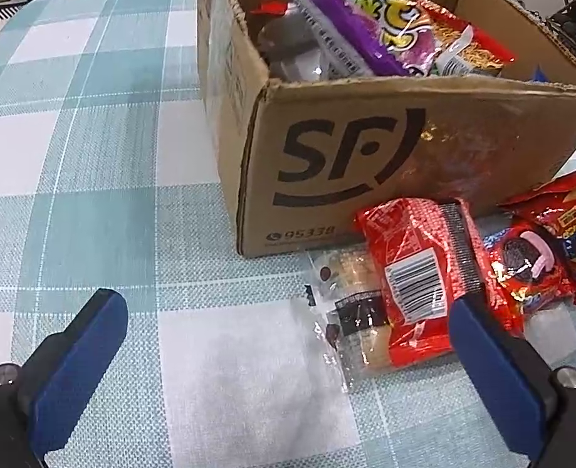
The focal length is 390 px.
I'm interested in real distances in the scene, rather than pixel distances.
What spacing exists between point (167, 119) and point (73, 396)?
0.806 feet

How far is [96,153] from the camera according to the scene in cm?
25.3

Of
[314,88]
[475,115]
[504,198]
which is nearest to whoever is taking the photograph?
[314,88]

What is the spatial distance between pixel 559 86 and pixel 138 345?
0.861 feet

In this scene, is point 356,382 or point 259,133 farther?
point 356,382

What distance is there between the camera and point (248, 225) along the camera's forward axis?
192 millimetres

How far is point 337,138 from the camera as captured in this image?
0.147 m

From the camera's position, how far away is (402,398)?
7.55 inches

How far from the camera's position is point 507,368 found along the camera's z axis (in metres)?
0.075

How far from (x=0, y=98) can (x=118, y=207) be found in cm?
19.5

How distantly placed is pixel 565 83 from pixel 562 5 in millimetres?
2729

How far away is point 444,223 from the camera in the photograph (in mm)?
195

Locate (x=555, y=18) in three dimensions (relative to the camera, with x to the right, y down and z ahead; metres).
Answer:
(1.685, -1.272, 1.685)

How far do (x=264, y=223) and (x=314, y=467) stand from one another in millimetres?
128

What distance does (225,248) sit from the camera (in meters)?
0.228

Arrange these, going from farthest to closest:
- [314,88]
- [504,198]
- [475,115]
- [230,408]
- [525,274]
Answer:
[504,198] > [525,274] > [230,408] > [475,115] > [314,88]

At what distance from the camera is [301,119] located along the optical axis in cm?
13.4

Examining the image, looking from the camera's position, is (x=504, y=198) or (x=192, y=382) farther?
(x=504, y=198)

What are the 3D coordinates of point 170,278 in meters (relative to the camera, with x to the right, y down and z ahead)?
(-0.067, 0.026, 0.212)

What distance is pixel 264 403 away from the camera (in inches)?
7.20

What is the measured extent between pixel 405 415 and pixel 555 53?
272 mm

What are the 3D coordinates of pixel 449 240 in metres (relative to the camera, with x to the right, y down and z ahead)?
(0.084, 0.005, 0.191)

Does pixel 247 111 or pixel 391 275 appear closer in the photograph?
pixel 247 111
